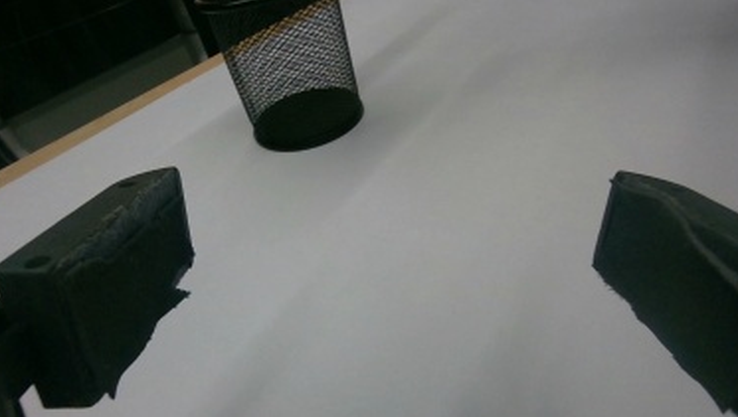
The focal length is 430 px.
The spot at (733,392) is at a depth of 2.5 inches.
The distance from the camera to the spot at (713,234) is 2.6 inches.
Of the spot at (78,38) and the spot at (254,382), the camera is closer to the spot at (254,382).
From the camera's viewpoint, the closer of the spot at (163,338) and the spot at (647,273) is the spot at (647,273).
